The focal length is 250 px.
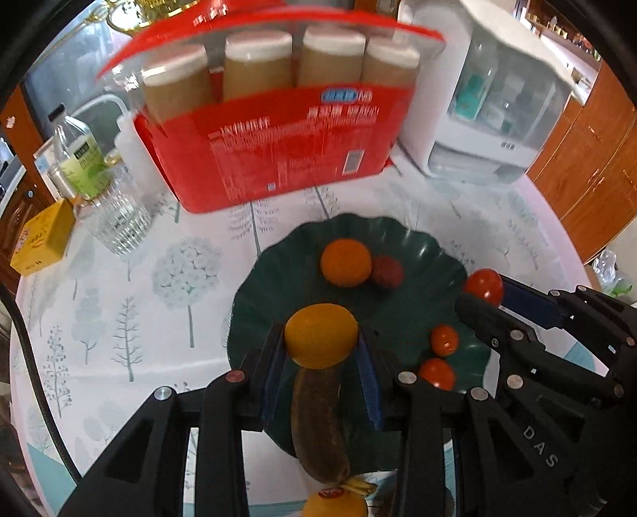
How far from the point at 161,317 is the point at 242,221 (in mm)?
141

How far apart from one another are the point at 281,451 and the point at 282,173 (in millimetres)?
276

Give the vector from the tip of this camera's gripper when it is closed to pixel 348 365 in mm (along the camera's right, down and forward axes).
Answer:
(27, 47, 66)

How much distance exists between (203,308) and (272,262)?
0.276 feet

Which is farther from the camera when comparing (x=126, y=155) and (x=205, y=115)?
(x=126, y=155)

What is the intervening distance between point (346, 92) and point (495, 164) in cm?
30.4

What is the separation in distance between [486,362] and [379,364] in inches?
6.89

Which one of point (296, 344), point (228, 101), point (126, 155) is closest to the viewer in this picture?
point (296, 344)

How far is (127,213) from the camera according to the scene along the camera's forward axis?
22.5 cm

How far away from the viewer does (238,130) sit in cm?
17.8

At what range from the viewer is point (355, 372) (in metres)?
0.195

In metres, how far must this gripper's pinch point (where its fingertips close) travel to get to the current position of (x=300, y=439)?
0.082

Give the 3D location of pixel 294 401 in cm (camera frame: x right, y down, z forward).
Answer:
(-1.6, 9.5, 15.7)

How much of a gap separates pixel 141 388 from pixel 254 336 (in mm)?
138

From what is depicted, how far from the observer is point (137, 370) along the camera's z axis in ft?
0.601

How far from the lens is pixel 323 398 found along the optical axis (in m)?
0.153

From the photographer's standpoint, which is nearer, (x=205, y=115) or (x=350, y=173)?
(x=205, y=115)

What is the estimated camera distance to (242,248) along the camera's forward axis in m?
0.254

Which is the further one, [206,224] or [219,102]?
[206,224]

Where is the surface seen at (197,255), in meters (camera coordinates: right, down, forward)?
(-0.132, -0.015, 0.247)

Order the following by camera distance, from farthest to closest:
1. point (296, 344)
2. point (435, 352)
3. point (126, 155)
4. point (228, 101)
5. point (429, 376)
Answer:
point (126, 155) > point (435, 352) > point (429, 376) > point (228, 101) > point (296, 344)

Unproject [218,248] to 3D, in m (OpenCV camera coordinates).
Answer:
(-0.107, -0.023, 0.252)

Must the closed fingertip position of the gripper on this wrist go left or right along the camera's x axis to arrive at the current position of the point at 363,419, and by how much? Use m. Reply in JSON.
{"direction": "right", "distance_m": 0.039}

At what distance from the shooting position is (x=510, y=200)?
331 mm

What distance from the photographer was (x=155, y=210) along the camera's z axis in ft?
0.905

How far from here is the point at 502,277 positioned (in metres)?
0.120

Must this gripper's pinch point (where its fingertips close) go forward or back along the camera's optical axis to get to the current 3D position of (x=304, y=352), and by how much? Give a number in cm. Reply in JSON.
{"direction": "back", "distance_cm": 2.6}
